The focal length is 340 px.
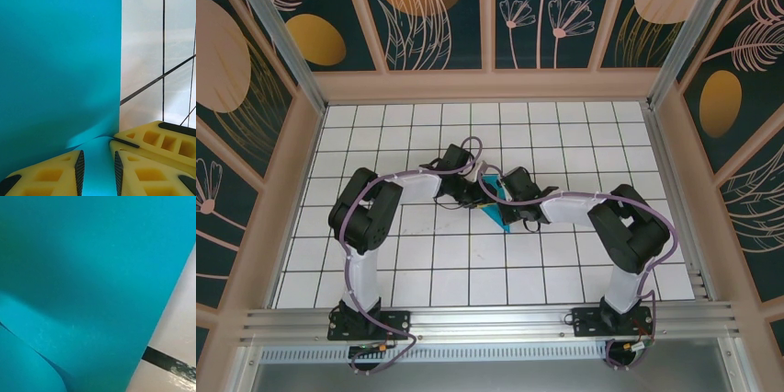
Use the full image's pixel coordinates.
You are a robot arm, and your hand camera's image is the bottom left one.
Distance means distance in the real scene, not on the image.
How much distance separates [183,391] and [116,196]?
5.7 centimetres

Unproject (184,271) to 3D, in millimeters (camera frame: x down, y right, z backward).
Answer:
(-6, 24, -97)

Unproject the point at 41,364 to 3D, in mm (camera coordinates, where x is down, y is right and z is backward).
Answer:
(20, -16, -97)

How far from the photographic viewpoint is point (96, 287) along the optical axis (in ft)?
0.32

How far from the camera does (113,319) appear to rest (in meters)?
0.10

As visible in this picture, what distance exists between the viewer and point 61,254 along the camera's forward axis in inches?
3.85

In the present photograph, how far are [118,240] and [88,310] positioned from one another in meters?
0.02

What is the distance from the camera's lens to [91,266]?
97 millimetres

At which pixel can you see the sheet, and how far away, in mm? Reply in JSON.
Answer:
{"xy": [79, 205], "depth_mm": 98}

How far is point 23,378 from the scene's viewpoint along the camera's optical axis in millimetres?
98

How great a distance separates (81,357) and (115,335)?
11 millimetres

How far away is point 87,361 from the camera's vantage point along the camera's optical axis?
96mm

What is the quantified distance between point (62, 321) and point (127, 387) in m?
0.03

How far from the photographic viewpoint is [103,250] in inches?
3.82

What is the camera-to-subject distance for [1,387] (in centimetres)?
9.9
